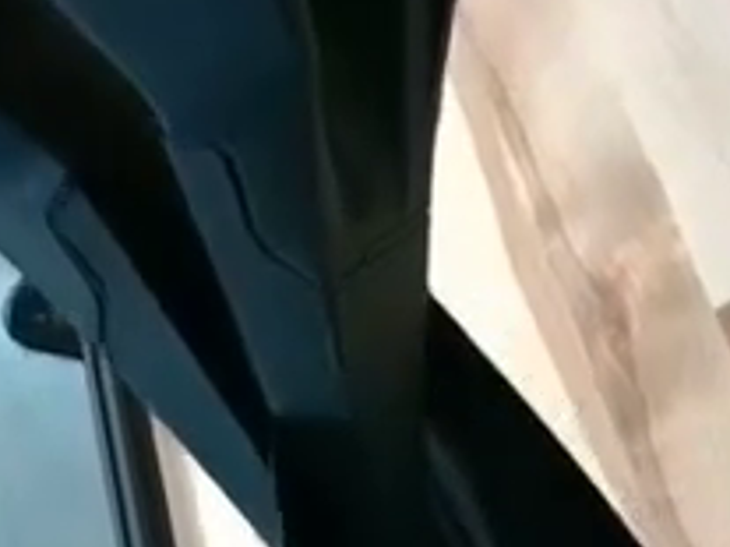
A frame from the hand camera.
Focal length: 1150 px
Q1. Camera distance of the point at (58, 19)?
A1. 4.6 inches.

Q2. Camera distance of the point at (703, 245)?
A2. 14.6 inches.

Q3. Camera distance of the point at (453, 86)?
A3. 17.9 inches.

Q4. Camera distance of the point at (252, 333)?
A4. 4.4 inches.

Q5. Camera distance of the point at (463, 72)?
A5. 17.9 inches.

Q6. Camera distance of the point at (491, 284)?
A6. 16.7 inches.

Q7. The point at (111, 47) — depth?
A7. 3.8 inches.

